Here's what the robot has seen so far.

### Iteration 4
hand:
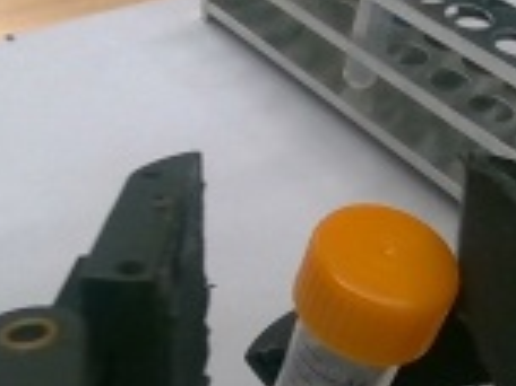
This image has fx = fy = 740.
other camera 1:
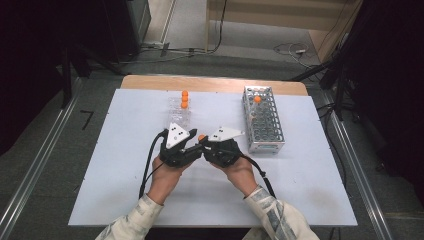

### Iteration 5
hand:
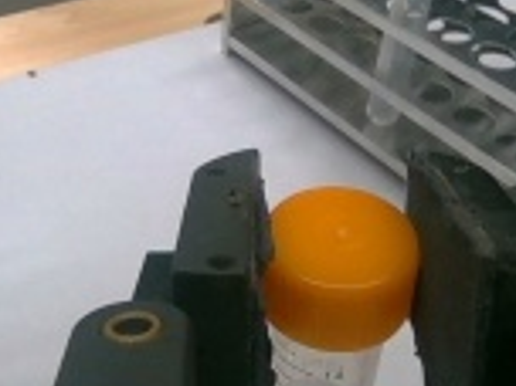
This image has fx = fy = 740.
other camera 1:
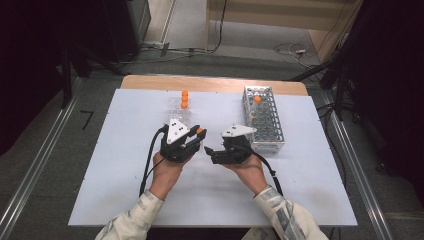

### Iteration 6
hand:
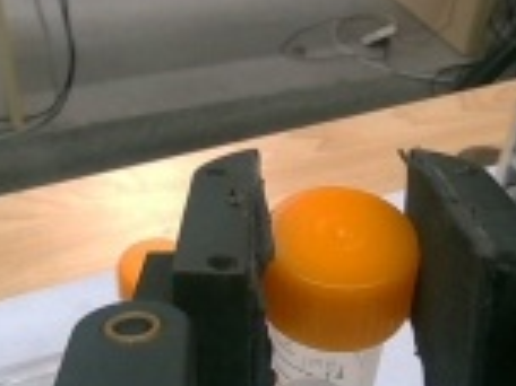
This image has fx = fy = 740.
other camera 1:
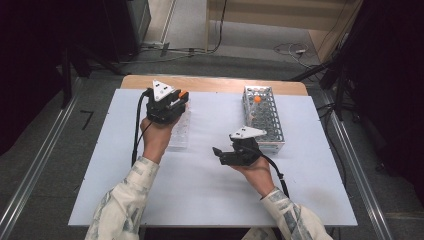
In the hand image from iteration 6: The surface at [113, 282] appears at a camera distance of 35.3 centimetres.
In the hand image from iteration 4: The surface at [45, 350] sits 6.8 centimetres from the camera.
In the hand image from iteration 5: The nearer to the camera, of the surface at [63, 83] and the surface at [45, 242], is the surface at [45, 242].
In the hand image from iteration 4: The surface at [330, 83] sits 35.1 centimetres from the camera.
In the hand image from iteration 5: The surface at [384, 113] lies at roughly 33.7 centimetres from the camera.
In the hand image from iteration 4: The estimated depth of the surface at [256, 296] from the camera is 27.0 centimetres.
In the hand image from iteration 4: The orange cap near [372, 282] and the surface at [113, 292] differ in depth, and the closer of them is the surface at [113, 292].
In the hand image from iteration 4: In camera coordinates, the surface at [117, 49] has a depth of 38.6 centimetres.
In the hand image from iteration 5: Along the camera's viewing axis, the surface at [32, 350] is 25.4 centimetres out.
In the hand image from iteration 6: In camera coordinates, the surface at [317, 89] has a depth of 181.7 centimetres.
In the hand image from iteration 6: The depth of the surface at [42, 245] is 40.0 centimetres.
